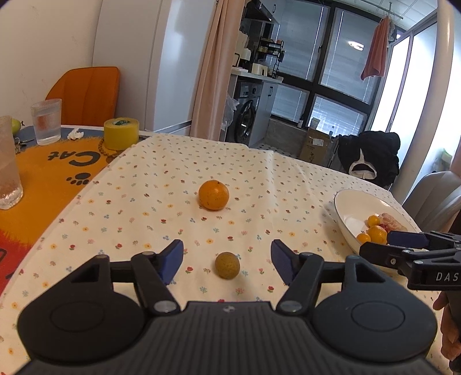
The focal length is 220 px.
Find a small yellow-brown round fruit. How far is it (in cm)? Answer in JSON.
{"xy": [226, 263], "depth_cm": 20.1}
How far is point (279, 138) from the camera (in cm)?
276.3
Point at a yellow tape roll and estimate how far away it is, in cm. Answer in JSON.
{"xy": [120, 130], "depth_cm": 37.9}
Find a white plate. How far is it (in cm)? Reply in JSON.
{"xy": [354, 206], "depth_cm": 34.8}
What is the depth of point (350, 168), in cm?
110.0
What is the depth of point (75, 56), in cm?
74.6
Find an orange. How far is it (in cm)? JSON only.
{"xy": [213, 193], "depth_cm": 28.2}
